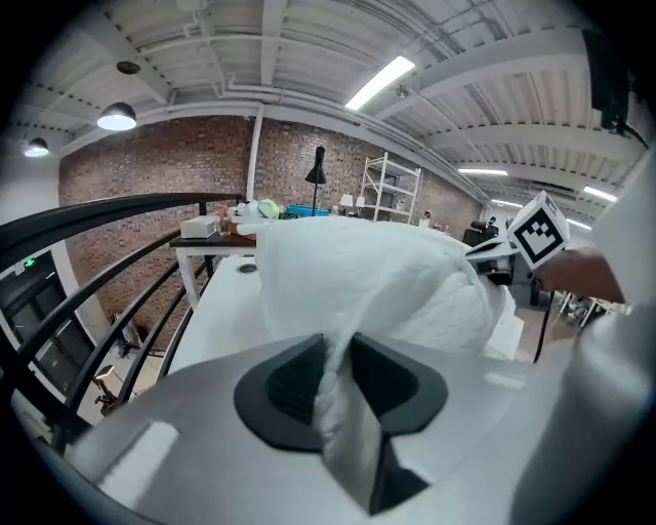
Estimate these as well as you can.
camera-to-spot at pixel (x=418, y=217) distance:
3.9 m.
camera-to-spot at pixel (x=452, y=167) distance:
3.0 m.
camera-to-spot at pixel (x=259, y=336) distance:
0.2 m.
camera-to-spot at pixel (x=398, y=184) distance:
3.3 m.
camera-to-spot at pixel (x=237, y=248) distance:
0.7 m.
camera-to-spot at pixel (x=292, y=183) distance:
2.6 m.
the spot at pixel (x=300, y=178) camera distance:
2.6 m.
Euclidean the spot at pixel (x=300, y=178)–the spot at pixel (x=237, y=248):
2.4 m.
